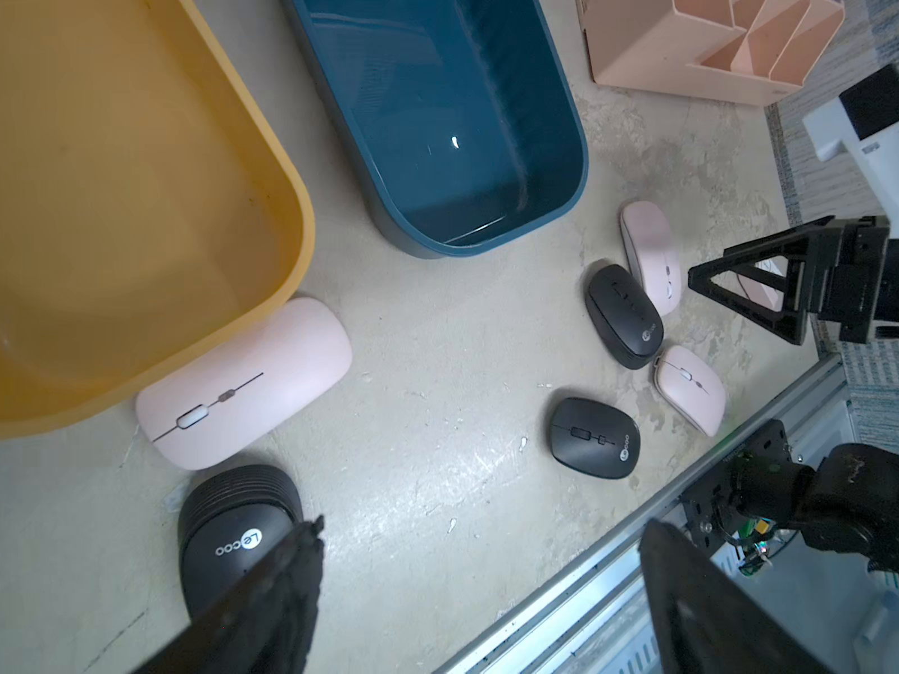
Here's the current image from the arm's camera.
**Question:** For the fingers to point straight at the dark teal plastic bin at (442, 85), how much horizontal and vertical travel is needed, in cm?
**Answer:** The offset is 3.9 centimeters to the left and 11.3 centimeters up.

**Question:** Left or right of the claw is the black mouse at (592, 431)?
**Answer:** Pretty sure it's right.

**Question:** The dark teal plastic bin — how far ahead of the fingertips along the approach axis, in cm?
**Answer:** Approximately 28.0 centimeters.

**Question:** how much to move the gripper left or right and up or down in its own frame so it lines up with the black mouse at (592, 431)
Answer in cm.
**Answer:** The alignment correction needed for the black mouse at (592, 431) in the gripper's own frame is 8.4 centimeters to the right and 12.9 centimeters down.

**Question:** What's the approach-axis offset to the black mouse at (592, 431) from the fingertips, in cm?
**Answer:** Still 18.6 centimeters.

